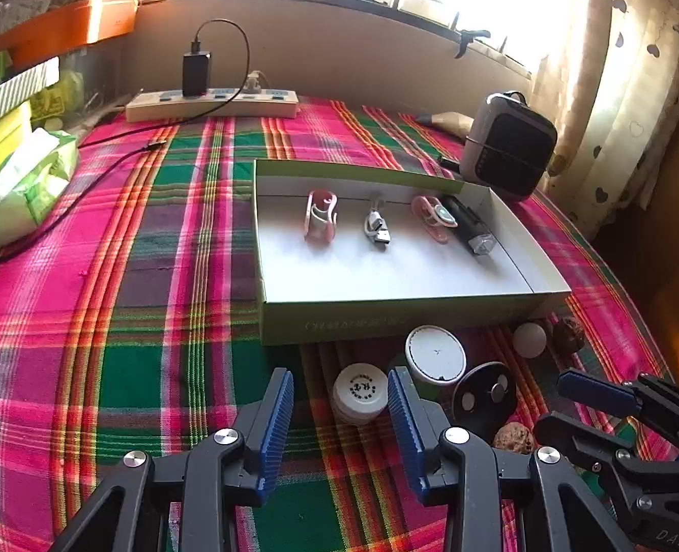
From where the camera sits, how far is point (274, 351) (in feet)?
0.528

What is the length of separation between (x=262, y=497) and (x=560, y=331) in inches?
9.74

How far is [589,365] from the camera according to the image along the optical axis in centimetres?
20.7

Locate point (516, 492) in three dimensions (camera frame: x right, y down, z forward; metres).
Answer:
(0.047, 0.056, 0.058)

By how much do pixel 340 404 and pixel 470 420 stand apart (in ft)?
0.239

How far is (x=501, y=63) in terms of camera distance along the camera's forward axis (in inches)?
21.49

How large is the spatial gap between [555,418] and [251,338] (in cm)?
15.9

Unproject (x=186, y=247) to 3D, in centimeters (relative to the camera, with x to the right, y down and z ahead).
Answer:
(-10.5, -2.1, 19.8)

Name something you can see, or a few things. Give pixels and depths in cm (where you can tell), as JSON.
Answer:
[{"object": "USB cable", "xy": [376, 225]}, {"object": "white-lidded pot", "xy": [435, 355], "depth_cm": 14.4}, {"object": "green-walled white box", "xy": [405, 309], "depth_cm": 15.9}, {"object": "small white jar", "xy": [360, 393], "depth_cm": 13.5}, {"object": "tissue pack", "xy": [24, 190]}, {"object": "power strip", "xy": [209, 102], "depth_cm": 35.7}]

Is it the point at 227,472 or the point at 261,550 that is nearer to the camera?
the point at 227,472

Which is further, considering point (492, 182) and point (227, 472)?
point (492, 182)

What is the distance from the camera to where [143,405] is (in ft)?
0.400

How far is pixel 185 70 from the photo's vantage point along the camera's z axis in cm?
32.9

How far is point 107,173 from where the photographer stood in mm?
236

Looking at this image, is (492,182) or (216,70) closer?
(492,182)

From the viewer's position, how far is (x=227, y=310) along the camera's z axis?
17.1 cm

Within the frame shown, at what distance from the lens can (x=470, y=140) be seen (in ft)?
1.131

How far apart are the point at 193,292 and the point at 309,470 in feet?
0.394
